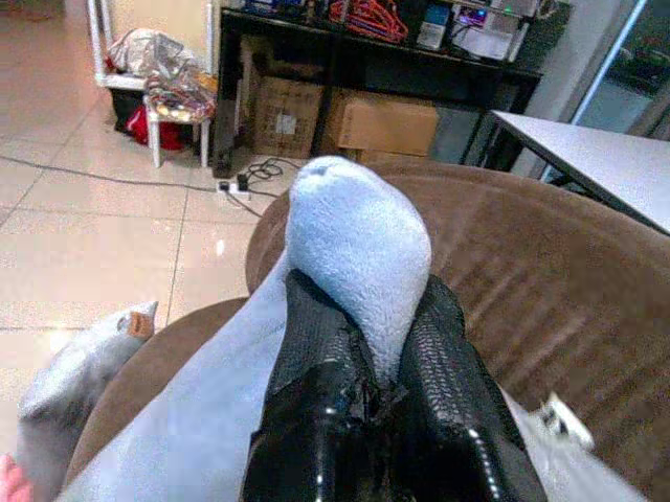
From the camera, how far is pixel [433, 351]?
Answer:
0.063 m.
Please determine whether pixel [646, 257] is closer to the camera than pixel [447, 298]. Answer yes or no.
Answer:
no
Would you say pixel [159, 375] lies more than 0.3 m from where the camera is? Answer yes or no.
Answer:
yes
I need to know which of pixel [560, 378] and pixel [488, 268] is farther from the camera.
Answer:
Pixel [488, 268] is farther.
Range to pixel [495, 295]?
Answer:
Estimated at 0.579 m.
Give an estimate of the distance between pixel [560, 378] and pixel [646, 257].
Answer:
Straight line: 0.179 m.
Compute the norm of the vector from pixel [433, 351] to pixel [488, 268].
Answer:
I get 0.570 m.
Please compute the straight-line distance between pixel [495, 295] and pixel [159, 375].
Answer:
Just about 0.486 m.
